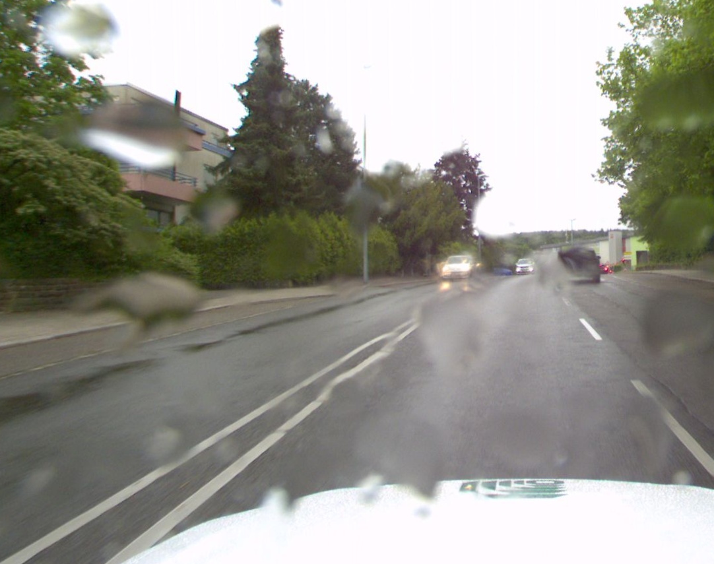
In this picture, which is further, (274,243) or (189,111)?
(189,111)

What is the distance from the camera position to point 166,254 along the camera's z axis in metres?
20.1

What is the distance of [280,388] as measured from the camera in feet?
23.4

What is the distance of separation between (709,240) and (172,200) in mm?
29332

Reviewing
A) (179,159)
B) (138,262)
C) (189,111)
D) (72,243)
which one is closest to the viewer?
(72,243)

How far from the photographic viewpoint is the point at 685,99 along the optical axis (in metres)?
19.0

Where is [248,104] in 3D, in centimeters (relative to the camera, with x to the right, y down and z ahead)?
(-448, -785, 2983)

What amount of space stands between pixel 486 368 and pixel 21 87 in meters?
16.9

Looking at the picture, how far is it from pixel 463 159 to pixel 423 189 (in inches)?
1024

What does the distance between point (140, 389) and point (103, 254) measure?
456 inches

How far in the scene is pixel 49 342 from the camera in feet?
38.3

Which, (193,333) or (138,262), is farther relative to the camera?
(138,262)

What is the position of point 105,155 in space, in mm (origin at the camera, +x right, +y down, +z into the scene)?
(-6584, -3507, 19468)

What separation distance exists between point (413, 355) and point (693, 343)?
13.9ft

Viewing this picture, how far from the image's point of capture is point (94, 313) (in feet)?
50.9

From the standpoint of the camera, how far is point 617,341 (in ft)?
29.3

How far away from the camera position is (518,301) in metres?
16.2

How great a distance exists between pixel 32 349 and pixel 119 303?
755cm

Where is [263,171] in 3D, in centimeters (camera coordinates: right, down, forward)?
(-375, -483, 2944)

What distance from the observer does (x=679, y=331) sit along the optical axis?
985cm

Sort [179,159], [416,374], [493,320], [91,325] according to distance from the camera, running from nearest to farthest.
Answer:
[416,374], [493,320], [91,325], [179,159]

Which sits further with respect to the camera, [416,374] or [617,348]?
[617,348]

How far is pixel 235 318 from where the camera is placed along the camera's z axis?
1473 cm
